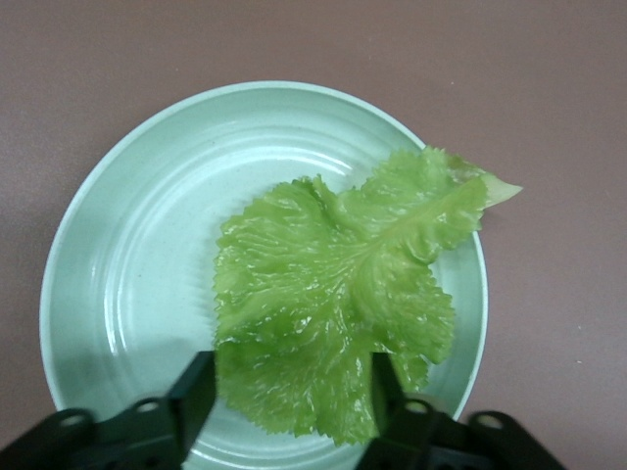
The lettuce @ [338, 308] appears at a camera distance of 18.1 centimeters.
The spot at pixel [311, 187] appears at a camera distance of 18.2 centimeters.
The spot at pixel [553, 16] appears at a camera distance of 25.7 centimeters.
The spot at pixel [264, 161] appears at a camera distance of 18.0 centimeters.
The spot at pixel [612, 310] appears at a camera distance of 25.3 centimeters.
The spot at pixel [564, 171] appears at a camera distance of 24.9 centimeters.
